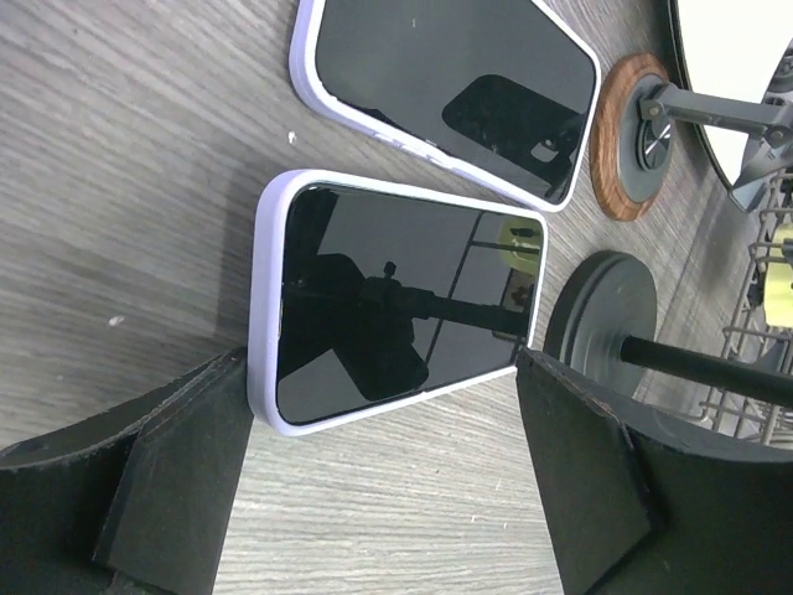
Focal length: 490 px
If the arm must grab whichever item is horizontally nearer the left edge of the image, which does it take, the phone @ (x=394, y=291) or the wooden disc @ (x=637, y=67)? the phone
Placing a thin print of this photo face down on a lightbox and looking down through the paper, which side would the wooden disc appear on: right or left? left
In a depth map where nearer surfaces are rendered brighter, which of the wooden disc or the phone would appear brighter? the phone
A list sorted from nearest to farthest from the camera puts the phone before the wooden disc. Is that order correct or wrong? correct
